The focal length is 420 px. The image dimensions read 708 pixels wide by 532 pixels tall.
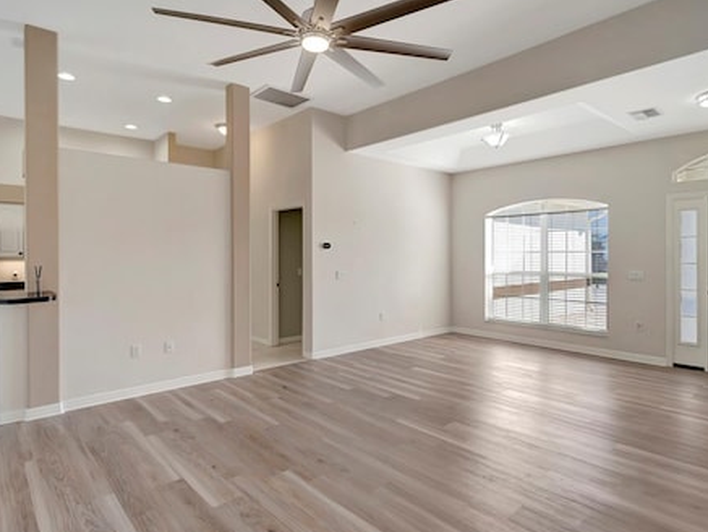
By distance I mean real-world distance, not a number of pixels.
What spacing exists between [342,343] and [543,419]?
119 inches

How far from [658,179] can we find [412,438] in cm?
487

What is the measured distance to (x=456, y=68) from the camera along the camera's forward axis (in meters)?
4.42

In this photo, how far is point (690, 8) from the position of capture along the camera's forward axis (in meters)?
3.01

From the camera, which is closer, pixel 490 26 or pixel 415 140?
pixel 490 26

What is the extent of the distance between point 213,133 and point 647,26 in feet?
19.5

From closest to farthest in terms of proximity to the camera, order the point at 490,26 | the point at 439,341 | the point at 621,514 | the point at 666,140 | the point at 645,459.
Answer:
the point at 621,514 < the point at 645,459 < the point at 490,26 < the point at 666,140 < the point at 439,341

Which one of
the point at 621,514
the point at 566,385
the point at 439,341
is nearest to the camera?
the point at 621,514

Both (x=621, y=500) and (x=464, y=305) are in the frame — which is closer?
(x=621, y=500)

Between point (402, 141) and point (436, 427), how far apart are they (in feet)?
12.0

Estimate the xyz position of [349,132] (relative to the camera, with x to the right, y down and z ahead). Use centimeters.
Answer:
(-7, -196, 601)

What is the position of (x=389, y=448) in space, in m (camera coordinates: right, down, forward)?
(0.26, 1.33, 3.10)

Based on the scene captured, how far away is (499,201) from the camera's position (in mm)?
7030

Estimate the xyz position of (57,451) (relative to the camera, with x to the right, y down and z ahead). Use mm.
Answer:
(-2140, 1333, 3046)

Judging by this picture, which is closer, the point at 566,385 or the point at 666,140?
the point at 566,385

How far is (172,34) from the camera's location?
147 inches

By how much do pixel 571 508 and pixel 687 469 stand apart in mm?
1073

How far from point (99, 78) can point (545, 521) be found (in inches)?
229

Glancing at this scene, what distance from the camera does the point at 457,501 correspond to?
2.42m

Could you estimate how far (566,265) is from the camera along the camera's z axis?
6.43 meters

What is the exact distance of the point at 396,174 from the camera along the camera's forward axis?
673 cm

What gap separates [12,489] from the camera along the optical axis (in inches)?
101

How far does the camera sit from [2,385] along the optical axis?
3.56m
